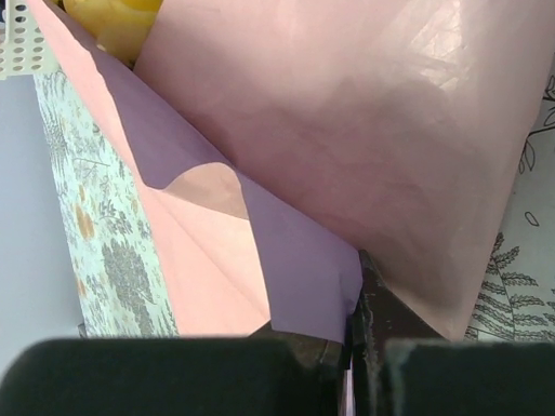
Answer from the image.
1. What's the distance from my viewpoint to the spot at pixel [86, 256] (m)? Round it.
That's 0.64 m.
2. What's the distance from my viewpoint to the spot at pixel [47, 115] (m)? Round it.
That's 0.64 m.
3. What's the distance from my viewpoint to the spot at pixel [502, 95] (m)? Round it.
That's 0.11 m.
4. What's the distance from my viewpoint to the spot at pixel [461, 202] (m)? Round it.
That's 0.13 m.
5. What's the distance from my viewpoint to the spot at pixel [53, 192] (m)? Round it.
That's 0.75 m.
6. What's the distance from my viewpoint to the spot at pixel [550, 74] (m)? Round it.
That's 0.11 m.
